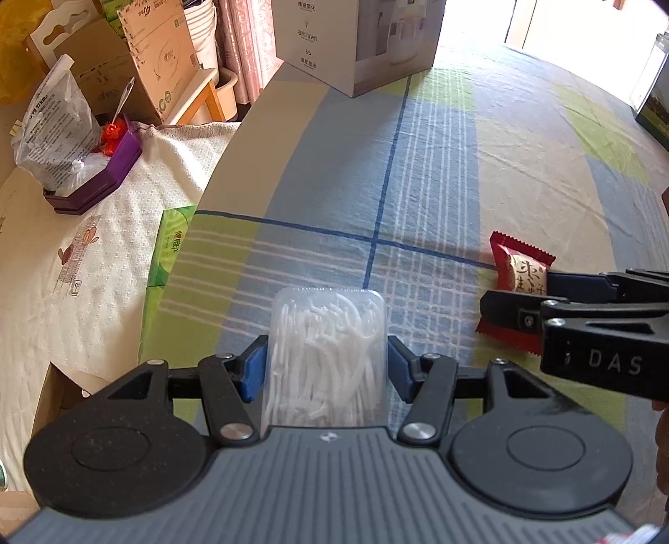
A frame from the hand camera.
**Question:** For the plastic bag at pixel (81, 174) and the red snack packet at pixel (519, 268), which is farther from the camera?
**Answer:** It's the plastic bag.

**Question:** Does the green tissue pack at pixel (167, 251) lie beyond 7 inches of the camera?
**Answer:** yep

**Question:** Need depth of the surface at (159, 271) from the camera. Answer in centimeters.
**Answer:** 39.3 centimeters.

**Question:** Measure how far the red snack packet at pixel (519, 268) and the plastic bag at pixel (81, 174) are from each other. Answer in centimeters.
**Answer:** About 83.4 centimeters.

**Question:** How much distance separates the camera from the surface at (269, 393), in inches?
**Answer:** I'd say 5.0 inches.

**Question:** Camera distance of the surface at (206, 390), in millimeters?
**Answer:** It's about 78 millimeters away.

